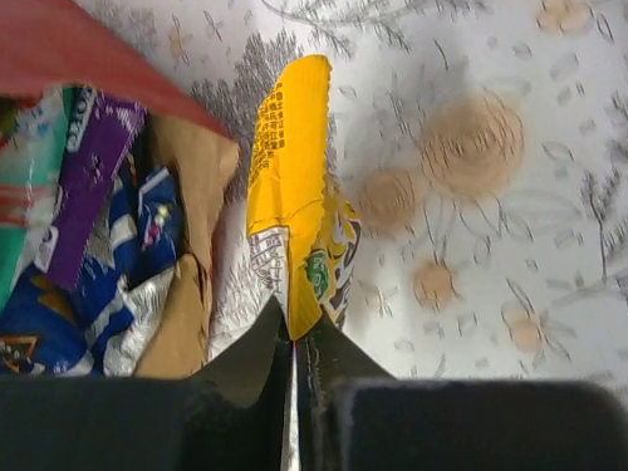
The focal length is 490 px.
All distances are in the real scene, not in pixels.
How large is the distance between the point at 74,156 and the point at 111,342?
13.6cm

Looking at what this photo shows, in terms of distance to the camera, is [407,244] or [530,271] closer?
[530,271]

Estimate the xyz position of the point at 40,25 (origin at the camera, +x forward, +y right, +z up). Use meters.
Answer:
(0.244, -0.139, 0.107)

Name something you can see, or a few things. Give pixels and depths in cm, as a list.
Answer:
- teal packet (18,197): 24.6 cm
- yellow packet (288,185): 10.9 cm

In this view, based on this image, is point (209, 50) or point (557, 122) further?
point (209, 50)

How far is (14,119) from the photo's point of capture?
0.236m

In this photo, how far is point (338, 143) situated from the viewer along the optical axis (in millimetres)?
220

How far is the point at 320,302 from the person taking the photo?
0.117 m

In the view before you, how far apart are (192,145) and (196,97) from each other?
3.5 centimetres

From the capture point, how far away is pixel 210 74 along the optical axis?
268mm

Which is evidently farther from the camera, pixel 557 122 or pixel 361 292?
pixel 361 292

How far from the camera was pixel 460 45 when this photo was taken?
182 mm

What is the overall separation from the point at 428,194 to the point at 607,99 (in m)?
0.067

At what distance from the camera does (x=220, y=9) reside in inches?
10.16

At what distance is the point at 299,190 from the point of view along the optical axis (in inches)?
4.23

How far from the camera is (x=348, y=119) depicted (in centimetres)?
21.6

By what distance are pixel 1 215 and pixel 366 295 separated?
0.190m

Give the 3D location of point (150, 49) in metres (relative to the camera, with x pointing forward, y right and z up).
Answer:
(0.300, -0.102, 0.116)
